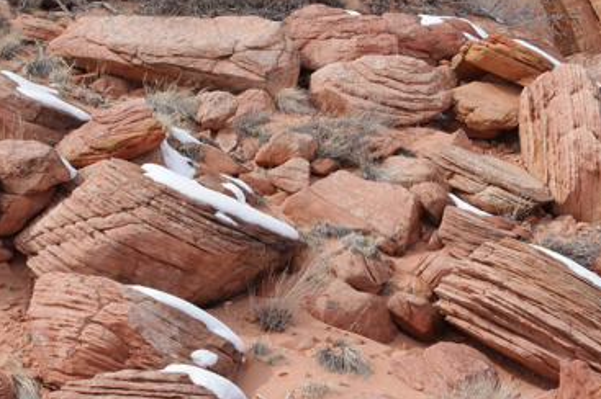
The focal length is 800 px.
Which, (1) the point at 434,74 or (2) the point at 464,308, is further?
(1) the point at 434,74

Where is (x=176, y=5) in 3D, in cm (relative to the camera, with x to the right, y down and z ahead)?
(-159, -251, 1040)

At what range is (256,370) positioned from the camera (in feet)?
17.3

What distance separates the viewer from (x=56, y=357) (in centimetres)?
491

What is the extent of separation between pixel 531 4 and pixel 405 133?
10262 millimetres

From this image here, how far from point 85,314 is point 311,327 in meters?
1.56

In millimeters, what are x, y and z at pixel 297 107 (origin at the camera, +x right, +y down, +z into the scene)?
(-24, -953, 8222)

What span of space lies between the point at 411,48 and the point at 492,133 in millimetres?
1648

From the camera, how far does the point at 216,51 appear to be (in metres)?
8.63

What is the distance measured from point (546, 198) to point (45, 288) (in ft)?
13.7

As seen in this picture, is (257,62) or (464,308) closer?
(464,308)

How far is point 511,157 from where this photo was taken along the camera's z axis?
799 centimetres

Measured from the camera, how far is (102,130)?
21.3ft

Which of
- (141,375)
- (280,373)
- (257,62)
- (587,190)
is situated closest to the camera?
(141,375)

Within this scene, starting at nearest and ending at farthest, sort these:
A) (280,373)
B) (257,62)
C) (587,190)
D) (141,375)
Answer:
(141,375) < (280,373) < (587,190) < (257,62)

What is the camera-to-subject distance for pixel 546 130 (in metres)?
7.52

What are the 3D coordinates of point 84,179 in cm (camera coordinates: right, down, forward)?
(-155, -16, 602)

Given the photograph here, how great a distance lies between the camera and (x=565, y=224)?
6864 millimetres

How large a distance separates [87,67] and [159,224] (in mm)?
3796

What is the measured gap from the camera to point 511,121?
8231 mm

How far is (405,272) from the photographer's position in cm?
638

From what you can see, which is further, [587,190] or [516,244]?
[587,190]

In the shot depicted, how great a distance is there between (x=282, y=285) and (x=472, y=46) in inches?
163
